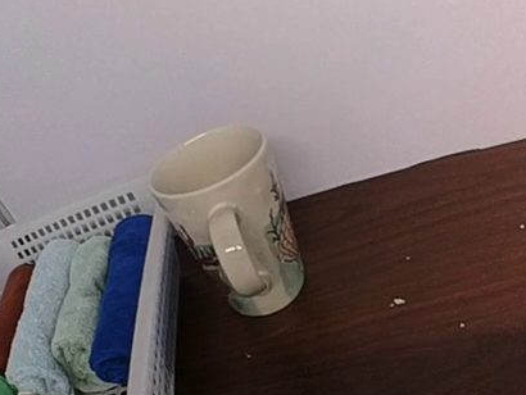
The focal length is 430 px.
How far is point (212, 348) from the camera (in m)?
0.347
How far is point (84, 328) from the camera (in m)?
0.300
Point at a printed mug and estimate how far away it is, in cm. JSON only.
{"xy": [216, 186], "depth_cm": 26.1}
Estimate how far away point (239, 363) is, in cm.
33.1
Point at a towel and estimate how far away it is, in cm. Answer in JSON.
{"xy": [33, 372], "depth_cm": 27.7}
